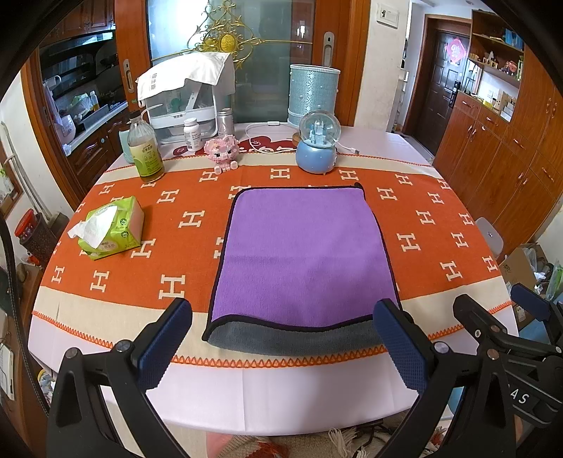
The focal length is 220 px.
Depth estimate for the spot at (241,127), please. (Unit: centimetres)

70.5 cm.

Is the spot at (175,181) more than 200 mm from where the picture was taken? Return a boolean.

True

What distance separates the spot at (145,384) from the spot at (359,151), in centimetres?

70.4 cm.

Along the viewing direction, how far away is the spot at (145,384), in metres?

0.057 m.

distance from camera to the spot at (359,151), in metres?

0.604 m.

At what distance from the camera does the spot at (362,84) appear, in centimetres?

62.6 cm.

